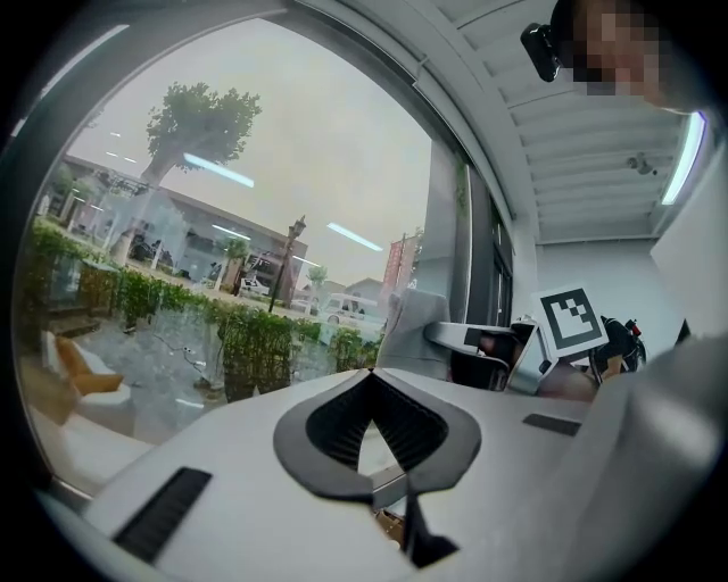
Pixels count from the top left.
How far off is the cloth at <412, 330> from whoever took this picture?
0.20 m
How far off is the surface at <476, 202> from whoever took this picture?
0.97 m
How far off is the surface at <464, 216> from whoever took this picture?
1.00 m
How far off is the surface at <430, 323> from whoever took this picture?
0.20 m
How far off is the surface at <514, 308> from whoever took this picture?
1.34 m
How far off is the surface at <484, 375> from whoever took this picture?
0.14 m
